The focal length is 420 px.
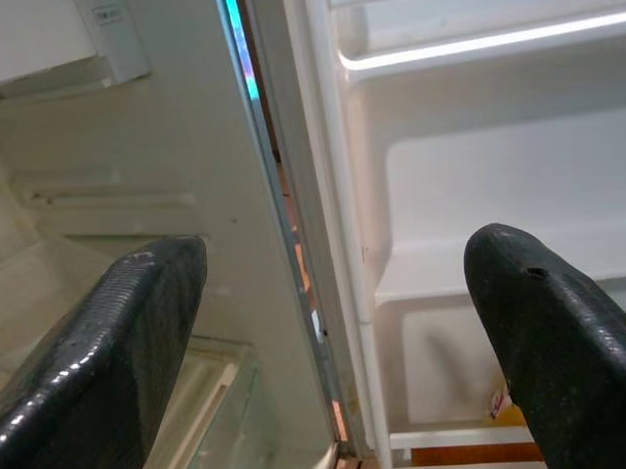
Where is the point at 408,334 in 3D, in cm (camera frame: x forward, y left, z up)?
(52.1, -11.8, -12.4)

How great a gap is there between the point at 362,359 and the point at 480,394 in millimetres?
229

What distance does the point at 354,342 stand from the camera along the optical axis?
417mm

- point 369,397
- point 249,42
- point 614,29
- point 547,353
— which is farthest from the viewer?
point 369,397

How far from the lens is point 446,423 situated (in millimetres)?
602

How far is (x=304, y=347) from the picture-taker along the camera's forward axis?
552 mm

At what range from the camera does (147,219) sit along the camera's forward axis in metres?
0.494

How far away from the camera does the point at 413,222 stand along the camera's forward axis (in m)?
0.422

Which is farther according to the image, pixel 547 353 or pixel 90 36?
pixel 90 36

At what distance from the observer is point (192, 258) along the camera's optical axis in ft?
0.300

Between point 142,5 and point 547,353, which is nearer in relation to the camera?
point 547,353

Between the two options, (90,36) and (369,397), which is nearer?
(90,36)

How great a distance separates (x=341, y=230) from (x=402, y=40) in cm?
15.4

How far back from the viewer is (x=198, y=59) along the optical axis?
14.32 inches

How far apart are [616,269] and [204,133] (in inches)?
15.37

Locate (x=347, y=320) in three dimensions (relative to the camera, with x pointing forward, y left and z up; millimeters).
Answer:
(404, -32, -82)

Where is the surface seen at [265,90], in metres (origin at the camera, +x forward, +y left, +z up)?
(0.360, 0.041, 0.125)

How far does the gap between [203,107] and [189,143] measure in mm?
45

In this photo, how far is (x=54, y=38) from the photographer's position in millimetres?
303

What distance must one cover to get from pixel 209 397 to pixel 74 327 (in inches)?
18.62

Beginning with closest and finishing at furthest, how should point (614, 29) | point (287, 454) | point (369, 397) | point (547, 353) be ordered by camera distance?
point (547, 353) < point (614, 29) < point (369, 397) < point (287, 454)

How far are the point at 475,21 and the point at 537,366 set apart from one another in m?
0.303

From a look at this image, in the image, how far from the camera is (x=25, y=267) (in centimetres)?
45.6
